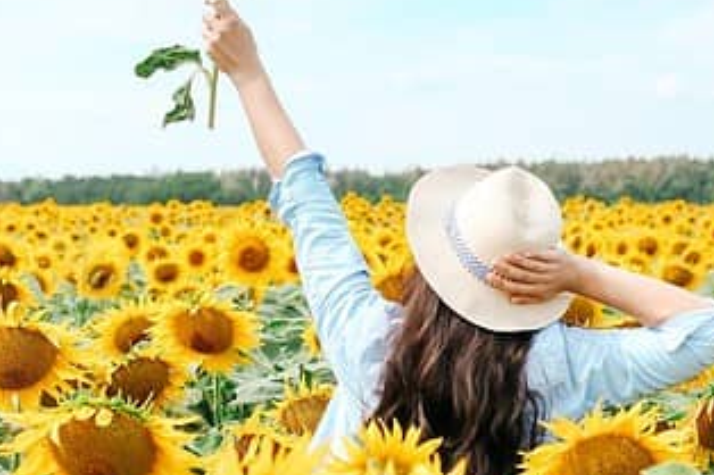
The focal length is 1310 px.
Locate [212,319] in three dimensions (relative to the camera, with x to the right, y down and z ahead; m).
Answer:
(-0.60, 0.34, 5.44)

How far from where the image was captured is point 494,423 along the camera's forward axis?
3431 mm

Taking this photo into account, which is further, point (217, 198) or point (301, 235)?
point (217, 198)

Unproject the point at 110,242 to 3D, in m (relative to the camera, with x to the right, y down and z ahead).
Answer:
(-1.97, 0.03, 10.50)

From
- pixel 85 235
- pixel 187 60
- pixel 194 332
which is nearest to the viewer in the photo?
pixel 187 60

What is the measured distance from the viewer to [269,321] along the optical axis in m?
8.47

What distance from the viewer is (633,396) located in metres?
3.67

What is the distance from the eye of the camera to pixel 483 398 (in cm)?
343

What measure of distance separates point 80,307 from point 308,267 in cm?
713

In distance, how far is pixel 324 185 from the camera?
12.9 ft

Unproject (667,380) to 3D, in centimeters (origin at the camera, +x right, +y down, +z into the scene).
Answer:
(83, 38, 350)

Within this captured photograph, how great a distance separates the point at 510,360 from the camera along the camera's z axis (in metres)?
3.48

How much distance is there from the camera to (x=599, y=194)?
33298 millimetres

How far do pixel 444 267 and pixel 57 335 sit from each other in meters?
1.24

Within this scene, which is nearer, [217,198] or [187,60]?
[187,60]

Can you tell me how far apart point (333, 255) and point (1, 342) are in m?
1.01

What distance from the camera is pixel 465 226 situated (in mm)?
3569

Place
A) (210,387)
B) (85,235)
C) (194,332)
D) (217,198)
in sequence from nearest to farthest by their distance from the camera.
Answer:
(194,332) → (210,387) → (85,235) → (217,198)

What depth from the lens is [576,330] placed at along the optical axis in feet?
12.4

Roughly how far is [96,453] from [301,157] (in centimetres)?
140

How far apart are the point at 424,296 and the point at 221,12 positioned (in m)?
1.24

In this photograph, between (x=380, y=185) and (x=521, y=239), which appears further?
(x=380, y=185)

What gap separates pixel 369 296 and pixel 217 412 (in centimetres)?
259
